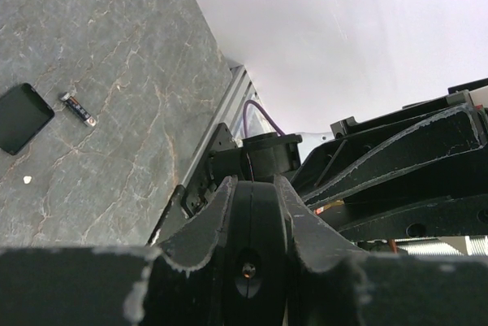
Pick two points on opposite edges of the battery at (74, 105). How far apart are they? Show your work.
True span ≈ 4.2 cm
Edge pixels: (63, 94), (94, 125)
Span in the image = √((94 − 63)² + (125 − 94)²) = 44 px
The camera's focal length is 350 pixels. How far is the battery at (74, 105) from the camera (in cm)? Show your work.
Depth = focal length × true span ÷ span in the image = 350 × 4.2 ÷ 44 = 33.4 cm
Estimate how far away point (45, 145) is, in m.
0.317
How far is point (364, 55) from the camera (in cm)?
72.2
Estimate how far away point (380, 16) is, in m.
0.668
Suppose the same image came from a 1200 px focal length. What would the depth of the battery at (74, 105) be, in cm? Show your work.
Depth = focal length × true span ÷ span in the image = 1200 × 4.2 ÷ 44 = 114.5 cm
